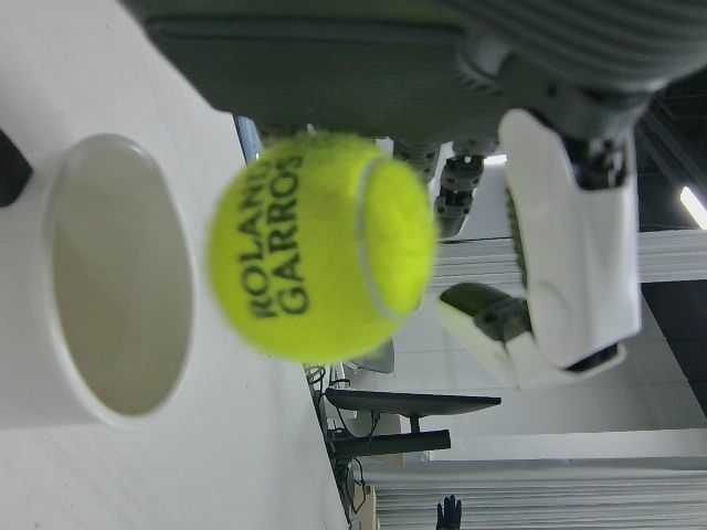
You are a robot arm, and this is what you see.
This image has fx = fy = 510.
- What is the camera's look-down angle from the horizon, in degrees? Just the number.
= 6
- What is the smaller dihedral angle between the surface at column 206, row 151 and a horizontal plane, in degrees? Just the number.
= 0
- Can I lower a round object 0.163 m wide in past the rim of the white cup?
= No.
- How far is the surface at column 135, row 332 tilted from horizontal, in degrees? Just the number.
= 87
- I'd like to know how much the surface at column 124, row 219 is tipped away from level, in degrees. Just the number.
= 87
